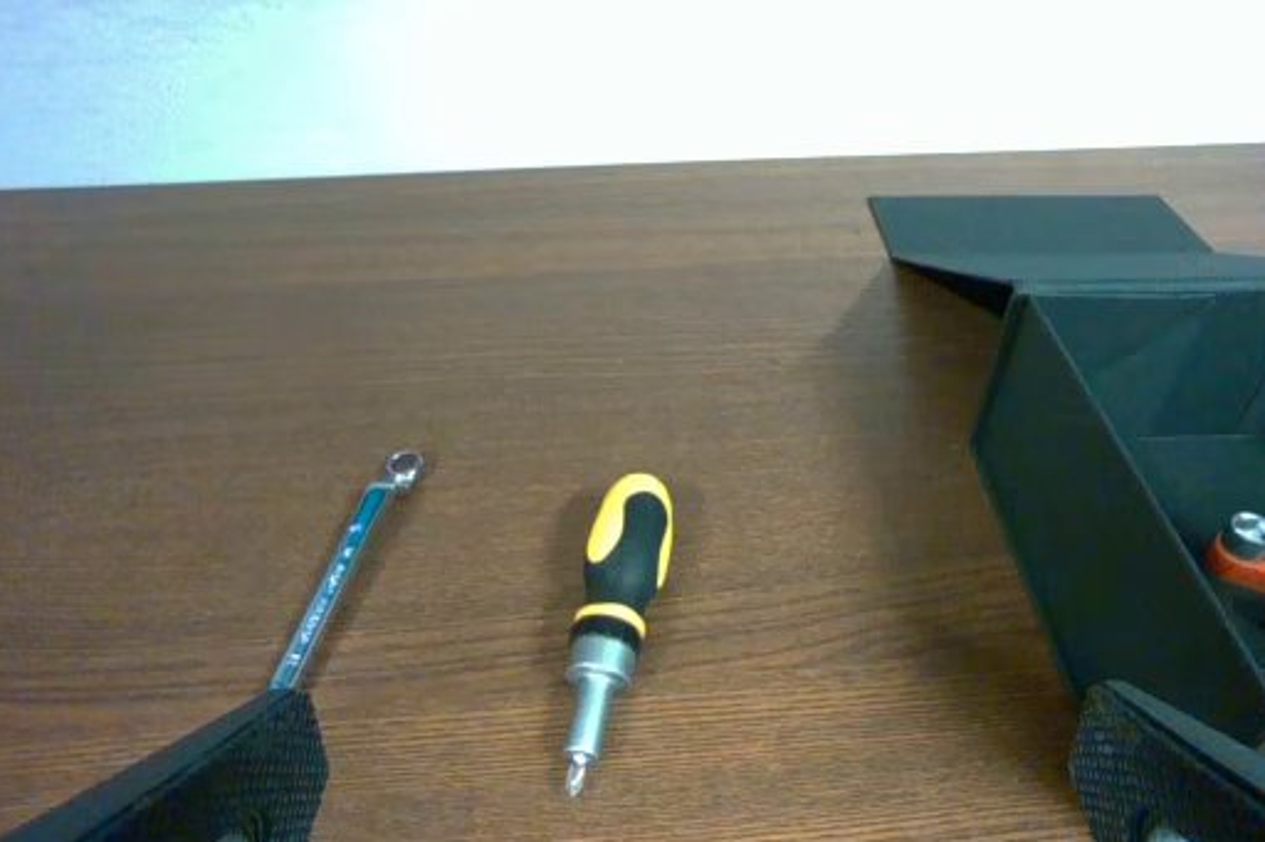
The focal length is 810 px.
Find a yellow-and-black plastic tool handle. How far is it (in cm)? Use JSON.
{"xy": [633, 529], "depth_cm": 28.6}
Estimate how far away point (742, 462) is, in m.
0.354
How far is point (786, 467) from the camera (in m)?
0.352
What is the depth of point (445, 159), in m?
0.561
